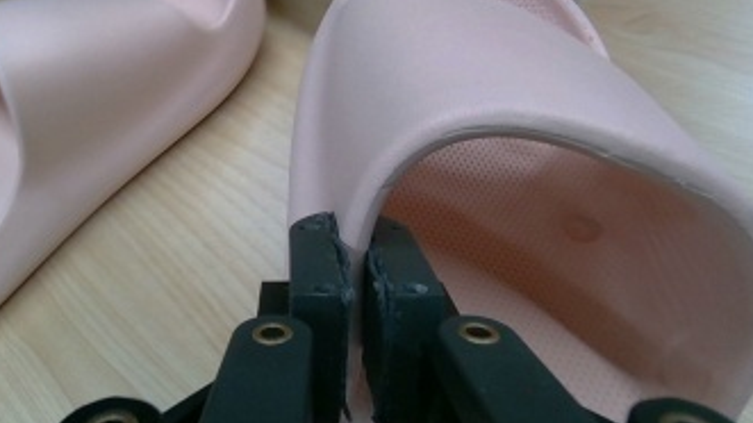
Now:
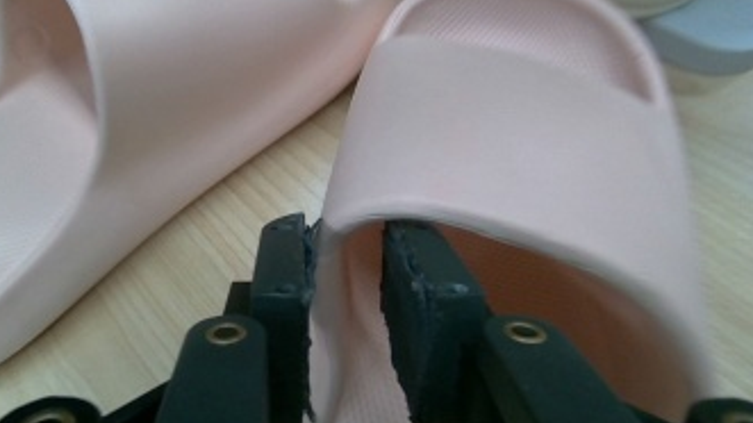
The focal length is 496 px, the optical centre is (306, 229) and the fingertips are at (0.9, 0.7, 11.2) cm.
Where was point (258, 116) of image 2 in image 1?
[151, 124]
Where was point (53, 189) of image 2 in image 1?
out of view
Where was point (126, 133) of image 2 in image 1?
[43, 145]
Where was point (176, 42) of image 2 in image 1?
[71, 73]
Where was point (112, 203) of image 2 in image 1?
[39, 201]
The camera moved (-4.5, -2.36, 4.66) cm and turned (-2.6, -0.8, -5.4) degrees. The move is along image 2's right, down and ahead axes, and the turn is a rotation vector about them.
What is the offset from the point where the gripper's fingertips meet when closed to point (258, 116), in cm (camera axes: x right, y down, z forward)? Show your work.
Match in image 1: (151, 124)
Lens distortion: small
With the camera's turn undone = (151, 124) rotated by (2.6, 0.8, 5.4) degrees = (169, 87)
Disparity in x = 169 - 258 = -89 px
Pixels from centre = 169 - 306 = -137 px
Depth = (focal length × move right - pixels from centre × move ahead) / disparity = (496 × (-4.5) - (-137) × 4.66) / (-89) = (-2232 - (-638.42)) / (-89) = -1593.58 / (-89) = 17.9 cm
Right of the camera = (x - centre x) × depth / focal length = (258 - 306) × 17.9 / 496 = -1.7 cm
Down from the camera = (y - centre y) × depth / focal length = (116 - 229) × 17.9 / 496 = -4.1 cm
From the fingertips = (right, down, depth) - fingertips = (-1.7, -4.1, 17.9) - (0.9, 0.7, 11.2) = (-2.6, -4.8, 6.7) cm
Is that point where the fingertips would close? no
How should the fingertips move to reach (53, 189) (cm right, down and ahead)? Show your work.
Match in image 1: out of view, so can't triangulate
Estimated depth ≈ 18.2 cm
Right of the camera = (x - centre x) × depth / focal length = (53 - 306) × 18.2 / 496 = -9.3 cm
Down from the camera = (y - centre y) × depth / focal length = (189 - 229) × 18.2 / 496 = -1.5 cm
From the fingertips = (right, down, depth) - fingertips = (-9.3, -1.5, 18.2) - (0.9, 0.7, 11.2) = (-10.2, -2.2, 7.0) cm
Is that point where the fingertips would close? no
